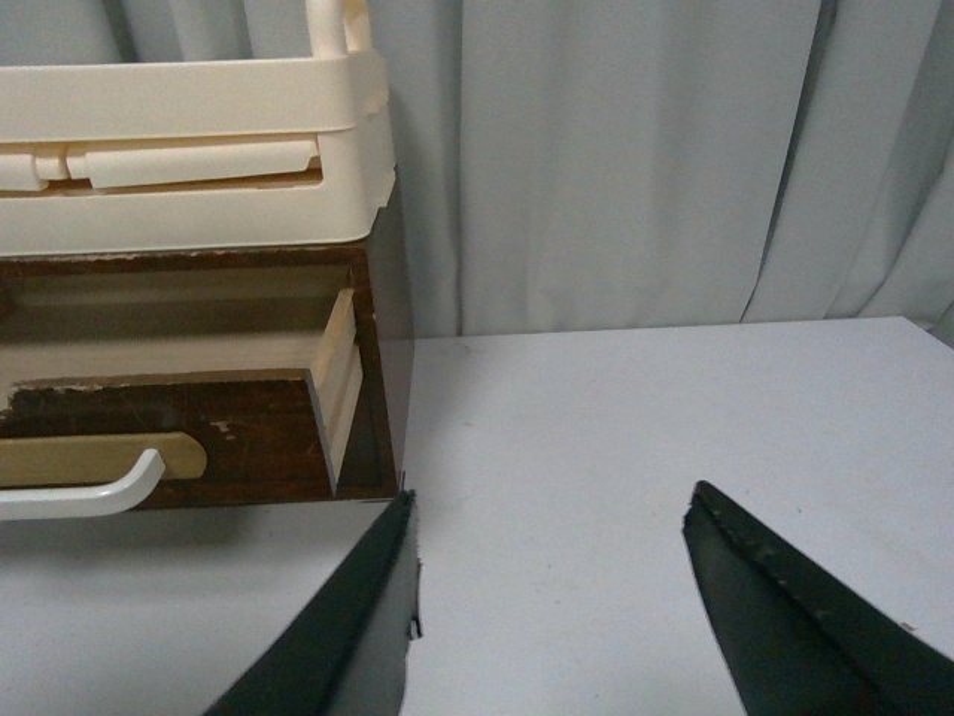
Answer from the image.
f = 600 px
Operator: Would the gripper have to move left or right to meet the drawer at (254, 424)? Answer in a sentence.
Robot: Horizontally, the drawer at (254, 424) is offset from the gripper to the left.
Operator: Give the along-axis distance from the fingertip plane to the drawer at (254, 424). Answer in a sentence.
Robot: In the gripper's forward direction, the gap from the tips to the drawer at (254, 424) measures 14.8 cm.
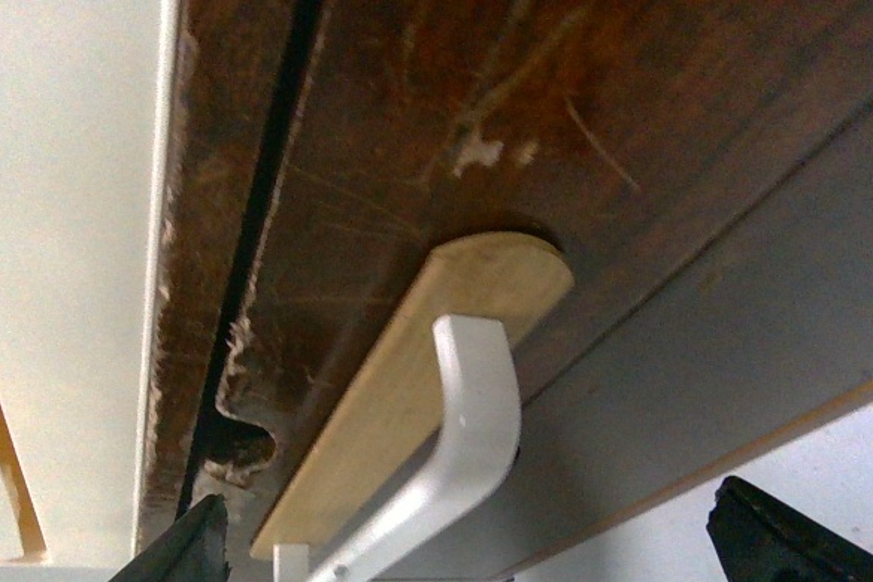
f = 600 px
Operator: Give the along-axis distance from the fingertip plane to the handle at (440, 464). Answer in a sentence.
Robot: In the gripper's forward direction, the gap from the tips to the handle at (440, 464) measures 1.0 cm.
